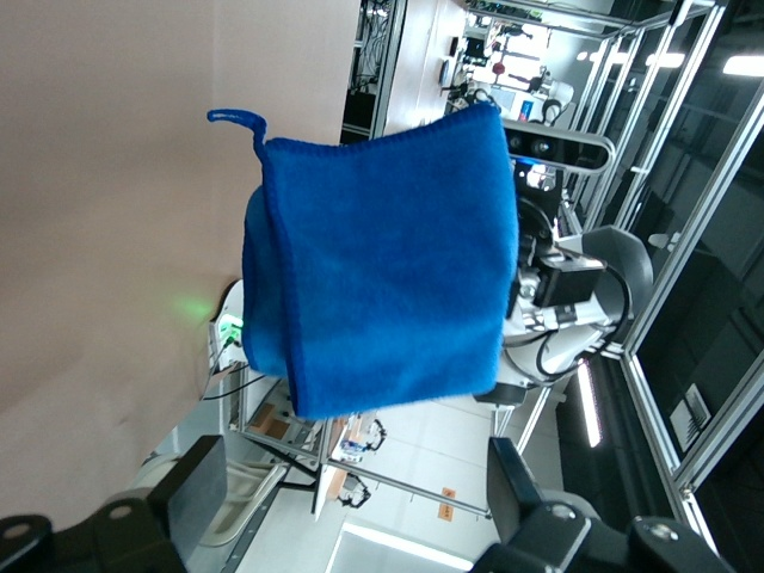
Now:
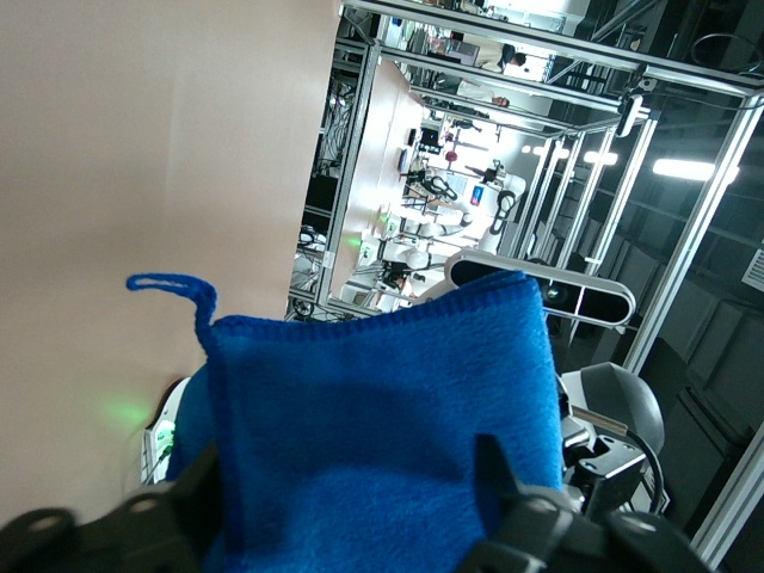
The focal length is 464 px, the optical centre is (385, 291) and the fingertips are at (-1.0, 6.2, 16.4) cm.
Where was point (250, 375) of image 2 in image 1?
[292, 178]
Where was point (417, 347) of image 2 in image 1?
[410, 158]
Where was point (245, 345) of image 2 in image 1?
[287, 157]
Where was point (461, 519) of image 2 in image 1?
[439, 271]
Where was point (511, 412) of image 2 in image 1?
[476, 201]
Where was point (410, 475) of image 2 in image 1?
[404, 243]
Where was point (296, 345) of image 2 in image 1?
[323, 159]
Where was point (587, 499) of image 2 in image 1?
[546, 287]
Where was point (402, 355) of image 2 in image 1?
[399, 164]
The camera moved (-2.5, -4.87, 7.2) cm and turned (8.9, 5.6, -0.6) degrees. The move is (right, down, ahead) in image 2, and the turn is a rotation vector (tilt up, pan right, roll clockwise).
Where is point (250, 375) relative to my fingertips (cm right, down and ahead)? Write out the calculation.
In image 1: (292, 178)
Lens distortion: small
Corrected for the turn = (292, 178) rotated by (-8.9, -5.6, 0.6) degrees = (248, 249)
Shift in y = 249 - 375 = -126 px
Pixels from centre = 249 - 291 = -42 px
Depth = (focal length · move down - pixels from centre · move ahead) / shift = (464 · (-4.87) - (-42) · 7.2) / (-126) = (-2259.68 - (-302.4)) / (-126) = -1957.28 / (-126) = 15.5 cm
Right of the camera = (x - centre x) · depth / focal length = (250 - 385) · 15.5 / 464 = -4.5 cm
Down from the camera = (y - centre y) · depth / focal length = (375 - 291) · 15.5 / 464 = 2.8 cm
From the fingertips = (right, down, depth) - fingertips = (-4.5, 2.8, 15.5) - (-1.0, 6.2, 16.4) = (-3.5, -3.4, -0.9) cm
Between the fingers? no
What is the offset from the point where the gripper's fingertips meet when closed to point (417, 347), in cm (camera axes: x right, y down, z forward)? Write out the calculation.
In image 1: (410, 158)
Lens distortion: small
Corrected for the turn = (410, 158) rotated by (-8.9, -5.6, 0.6) degrees = (365, 233)
Shift in y = 233 - 347 = -114 px
Pixels from centre = 233 - 291 = -58 px
Depth = (focal length · move down - pixels from centre · move ahead) / shift = (464 · (-4.87) - (-58) · 7.2) / (-114) = (-2259.68 - (-417.6)) / (-114) = -1842.08 / (-114) = 16.2 cm
Right of the camera = (x - centre x) · depth / focal length = (417 - 385) · 16.2 / 464 = 1.1 cm
Down from the camera = (y - centre y) · depth / focal length = (347 - 291) · 16.2 / 464 = 2.0 cm
From the fingertips = (right, down, depth) - fingertips = (1.1, 2.0, 16.2) - (-1.0, 6.2, 16.4) = (2.1, -4.2, -0.2) cm
Between the fingers? no
